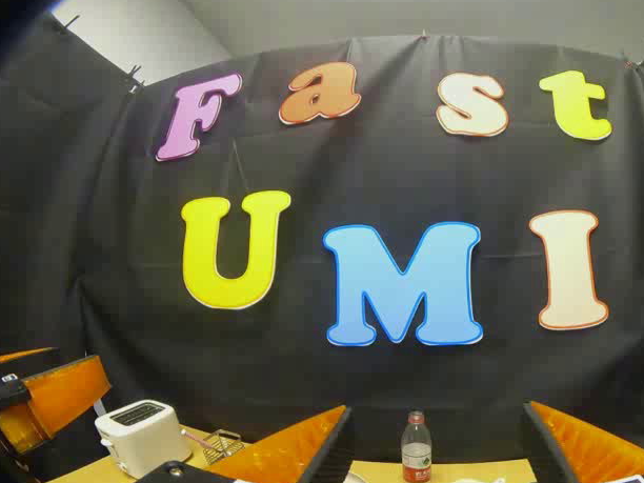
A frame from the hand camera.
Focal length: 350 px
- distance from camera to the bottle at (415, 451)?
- 50.9 cm.
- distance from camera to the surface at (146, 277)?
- 88.4 cm.
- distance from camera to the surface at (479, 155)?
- 71.0 cm.
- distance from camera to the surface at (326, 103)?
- 86.2 cm.
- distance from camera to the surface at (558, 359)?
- 54.6 cm.
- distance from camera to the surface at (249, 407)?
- 76.1 cm.
